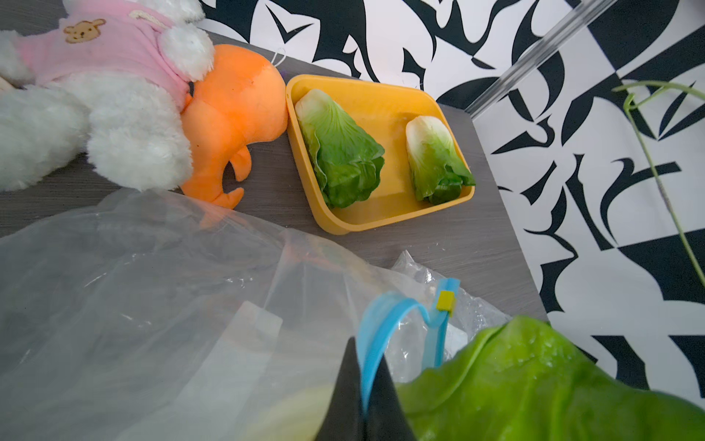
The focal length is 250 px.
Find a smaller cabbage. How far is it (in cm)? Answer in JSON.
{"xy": [441, 173], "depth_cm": 42.2}
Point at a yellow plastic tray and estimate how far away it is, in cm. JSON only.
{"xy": [380, 106], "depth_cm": 50.2}
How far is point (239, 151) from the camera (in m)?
0.322
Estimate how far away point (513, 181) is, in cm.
70.1
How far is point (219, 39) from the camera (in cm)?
41.4
